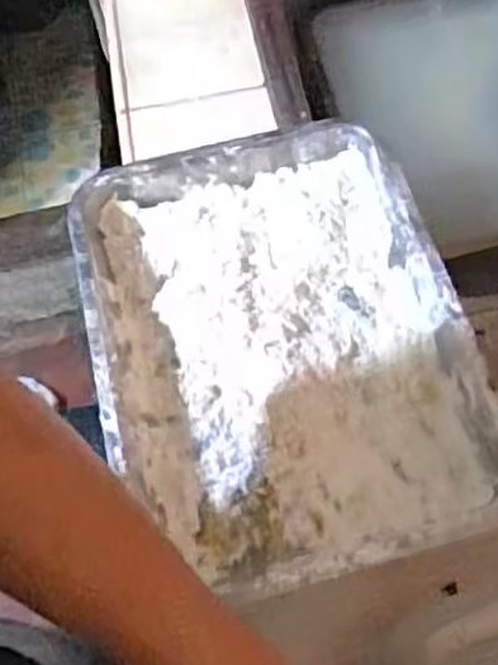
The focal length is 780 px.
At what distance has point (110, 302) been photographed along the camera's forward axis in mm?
610

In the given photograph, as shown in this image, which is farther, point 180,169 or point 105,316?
point 180,169

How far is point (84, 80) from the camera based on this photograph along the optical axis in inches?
61.59

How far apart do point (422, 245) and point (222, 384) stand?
0.186 meters

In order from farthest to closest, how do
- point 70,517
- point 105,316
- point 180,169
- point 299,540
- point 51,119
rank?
point 51,119
point 180,169
point 105,316
point 299,540
point 70,517

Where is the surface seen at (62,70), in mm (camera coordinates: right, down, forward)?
(-379, -535, 1591)

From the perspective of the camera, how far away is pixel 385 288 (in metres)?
0.619

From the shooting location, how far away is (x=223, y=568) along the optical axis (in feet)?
1.756

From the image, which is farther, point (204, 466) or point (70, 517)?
point (204, 466)

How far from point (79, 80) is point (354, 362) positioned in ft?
3.921

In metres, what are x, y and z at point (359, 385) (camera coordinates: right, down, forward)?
(0.082, 0.039, 0.576)

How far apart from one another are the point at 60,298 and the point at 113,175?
0.935m

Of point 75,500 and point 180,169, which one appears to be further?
point 180,169

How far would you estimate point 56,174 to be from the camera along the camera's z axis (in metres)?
1.589

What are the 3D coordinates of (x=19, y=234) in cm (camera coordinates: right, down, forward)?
(-41.6, -17.9, 145.1)

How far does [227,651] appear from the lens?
40.0cm

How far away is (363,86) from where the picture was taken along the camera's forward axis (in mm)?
890

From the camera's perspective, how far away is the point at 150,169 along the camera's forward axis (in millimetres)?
648

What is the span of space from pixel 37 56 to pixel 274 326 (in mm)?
1321

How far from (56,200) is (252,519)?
107.7 cm

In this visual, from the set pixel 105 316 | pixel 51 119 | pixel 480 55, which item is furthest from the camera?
pixel 51 119

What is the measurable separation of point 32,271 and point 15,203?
5.77 inches

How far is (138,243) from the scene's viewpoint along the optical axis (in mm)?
652
